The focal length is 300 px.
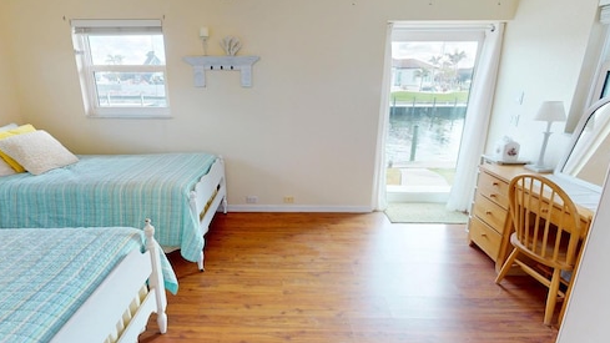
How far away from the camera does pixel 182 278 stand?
2138 millimetres

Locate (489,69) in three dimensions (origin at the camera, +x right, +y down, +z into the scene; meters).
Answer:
(1.74, -0.98, 2.99)

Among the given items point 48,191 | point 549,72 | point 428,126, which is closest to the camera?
point 48,191

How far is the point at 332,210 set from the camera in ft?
10.9

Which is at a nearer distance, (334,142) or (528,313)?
(528,313)

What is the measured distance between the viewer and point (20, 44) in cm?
259

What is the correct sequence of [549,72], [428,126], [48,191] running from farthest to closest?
[428,126] > [549,72] > [48,191]

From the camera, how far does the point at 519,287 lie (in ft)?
7.42

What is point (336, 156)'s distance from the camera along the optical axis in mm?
3170

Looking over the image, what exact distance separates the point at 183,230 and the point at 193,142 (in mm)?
1210

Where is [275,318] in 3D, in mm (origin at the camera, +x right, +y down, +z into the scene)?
(-194, 893, 1846)

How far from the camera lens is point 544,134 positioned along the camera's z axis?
7.82ft

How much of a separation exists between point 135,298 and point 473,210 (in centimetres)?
262

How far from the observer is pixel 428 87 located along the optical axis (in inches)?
127

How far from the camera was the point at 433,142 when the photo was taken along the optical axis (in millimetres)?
3491

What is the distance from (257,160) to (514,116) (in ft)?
7.91

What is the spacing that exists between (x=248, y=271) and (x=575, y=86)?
269cm

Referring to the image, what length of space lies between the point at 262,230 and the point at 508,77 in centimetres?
268

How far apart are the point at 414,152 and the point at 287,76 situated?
1710mm

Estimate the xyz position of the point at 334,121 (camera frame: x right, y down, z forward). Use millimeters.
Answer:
(285, -510, 3048)

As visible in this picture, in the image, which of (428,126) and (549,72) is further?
(428,126)

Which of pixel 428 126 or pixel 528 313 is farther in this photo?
pixel 428 126

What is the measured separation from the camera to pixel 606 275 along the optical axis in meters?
0.93
